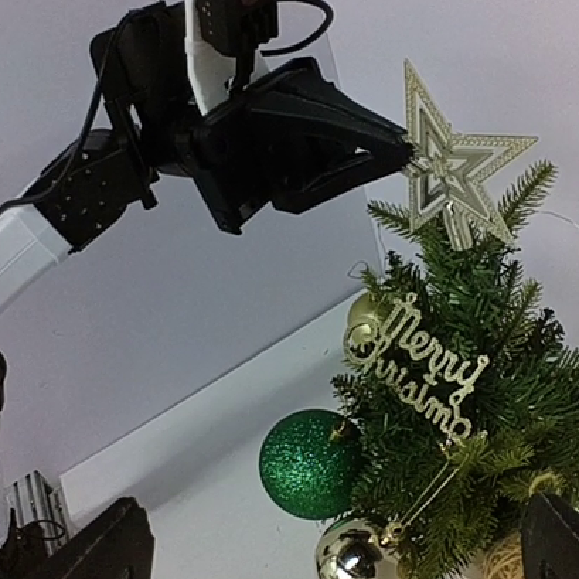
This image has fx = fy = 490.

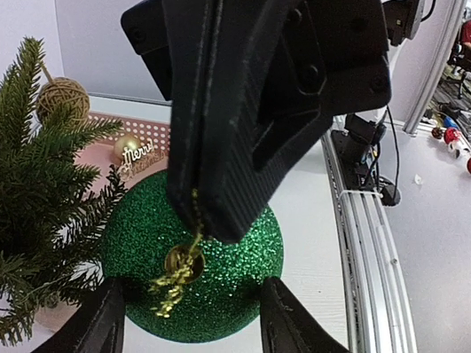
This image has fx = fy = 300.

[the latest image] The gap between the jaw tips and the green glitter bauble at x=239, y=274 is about 0.017 m.
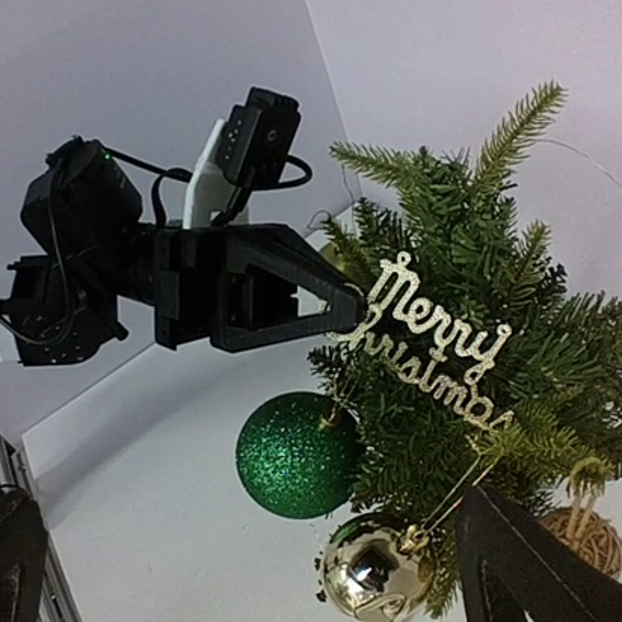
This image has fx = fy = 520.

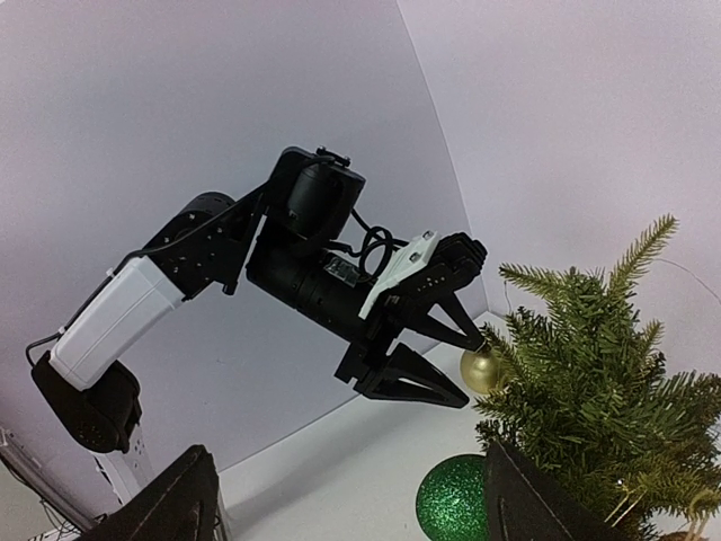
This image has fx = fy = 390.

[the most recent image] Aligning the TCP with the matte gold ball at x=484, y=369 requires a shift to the right.
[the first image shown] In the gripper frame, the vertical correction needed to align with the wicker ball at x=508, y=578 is 0.125 m down.
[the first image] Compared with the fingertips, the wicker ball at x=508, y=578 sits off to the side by 0.082 m right.
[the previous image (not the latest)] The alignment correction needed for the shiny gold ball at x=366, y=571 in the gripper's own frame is 0.052 m right and 0.127 m down.
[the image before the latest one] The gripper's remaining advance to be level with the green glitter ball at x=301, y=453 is 0.130 m.
